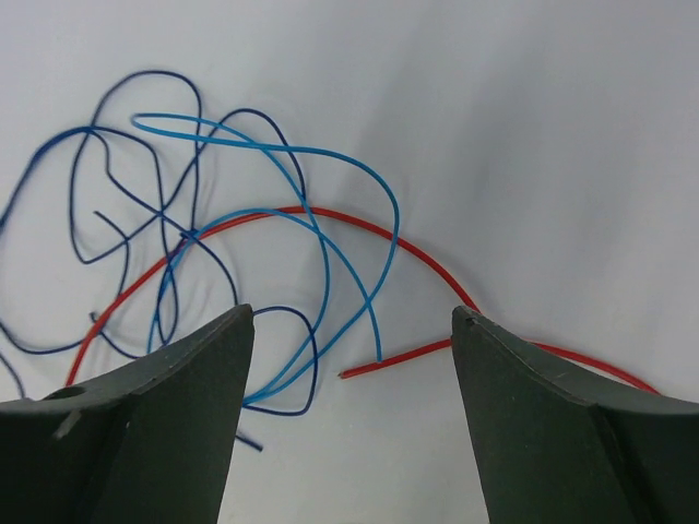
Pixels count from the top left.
[request] What's the distance to pixel (661, 177) from the camera position? [cm] Use a full sentence.
[reply] From the viewpoint of this photo, pixel (661, 177) is 17.5 cm away.
[request] Tell me how far into the scene pixel (492, 181) sits, measured from the camera. [cm] Use a full sentence.
[reply] The picture puts pixel (492, 181) at a depth of 18.7 cm.
[request] Can you tell how far pixel (650, 140) is from the camera? [cm] Use a full sentence.
[reply] The depth of pixel (650, 140) is 17.6 cm.
